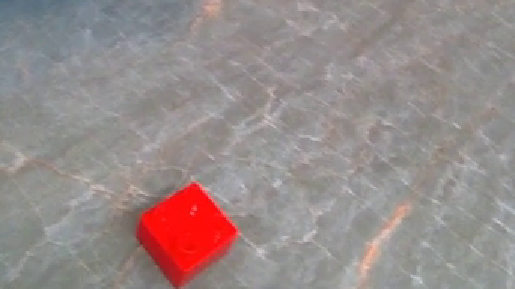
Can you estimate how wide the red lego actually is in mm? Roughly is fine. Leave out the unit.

35

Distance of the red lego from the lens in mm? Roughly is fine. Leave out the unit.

253

